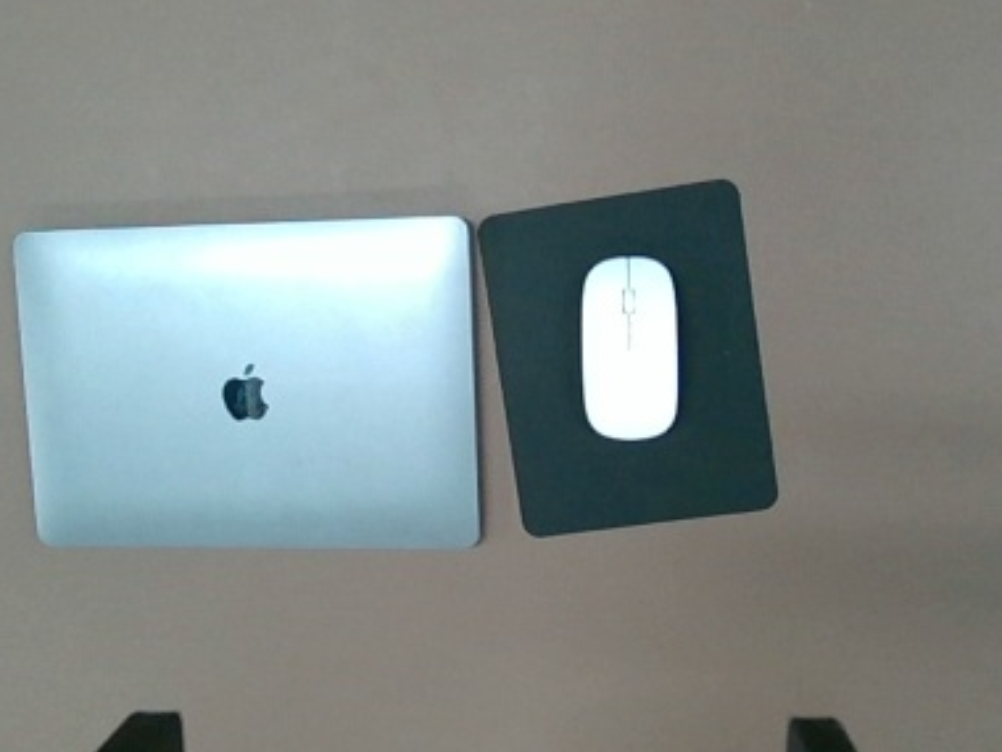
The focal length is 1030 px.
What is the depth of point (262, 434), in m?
0.667
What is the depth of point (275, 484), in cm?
67.0
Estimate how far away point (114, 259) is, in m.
0.666
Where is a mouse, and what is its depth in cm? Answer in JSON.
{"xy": [626, 346], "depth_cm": 62.2}
